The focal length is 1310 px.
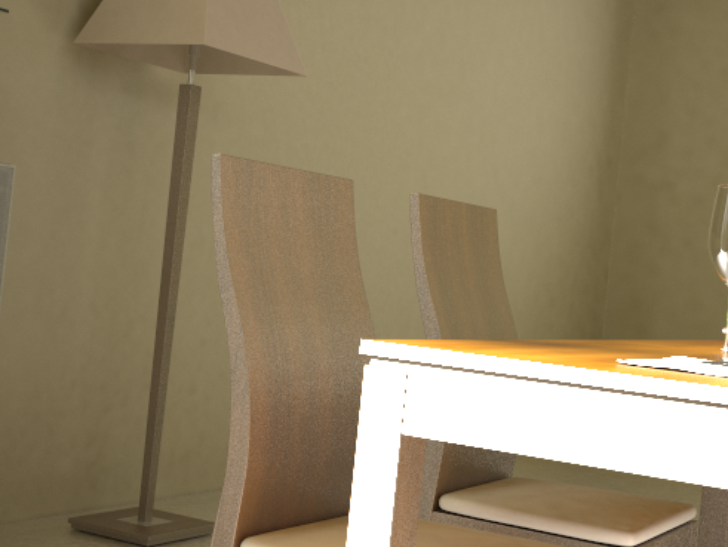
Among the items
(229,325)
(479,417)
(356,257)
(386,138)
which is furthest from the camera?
(386,138)

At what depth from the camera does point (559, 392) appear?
141cm

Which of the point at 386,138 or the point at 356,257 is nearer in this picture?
the point at 356,257

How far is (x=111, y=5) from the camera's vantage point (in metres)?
3.98

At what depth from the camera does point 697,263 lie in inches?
295

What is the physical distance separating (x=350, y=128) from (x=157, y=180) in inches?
45.0

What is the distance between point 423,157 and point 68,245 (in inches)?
83.5

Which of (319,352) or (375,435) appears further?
(319,352)

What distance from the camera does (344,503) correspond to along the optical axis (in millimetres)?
2146

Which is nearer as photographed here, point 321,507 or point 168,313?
point 321,507

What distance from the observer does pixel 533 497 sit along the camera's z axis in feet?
7.83

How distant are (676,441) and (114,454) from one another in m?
3.29

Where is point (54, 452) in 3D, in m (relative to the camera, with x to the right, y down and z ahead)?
(-0.95, 0.55, 4.18)

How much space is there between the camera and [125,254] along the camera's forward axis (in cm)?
435

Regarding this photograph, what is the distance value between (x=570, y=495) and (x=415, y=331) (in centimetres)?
354

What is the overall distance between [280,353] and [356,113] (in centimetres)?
350

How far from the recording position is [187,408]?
468cm

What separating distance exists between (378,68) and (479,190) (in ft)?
3.54

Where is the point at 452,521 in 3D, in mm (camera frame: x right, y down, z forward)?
(162, 448, 2387)

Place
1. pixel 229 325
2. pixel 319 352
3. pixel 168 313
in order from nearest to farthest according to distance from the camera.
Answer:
pixel 229 325 → pixel 319 352 → pixel 168 313

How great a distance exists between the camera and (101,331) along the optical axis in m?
4.30

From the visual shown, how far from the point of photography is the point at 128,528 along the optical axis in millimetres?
3955

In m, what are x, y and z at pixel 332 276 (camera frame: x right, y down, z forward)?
(-0.05, 0.00, 2.16)
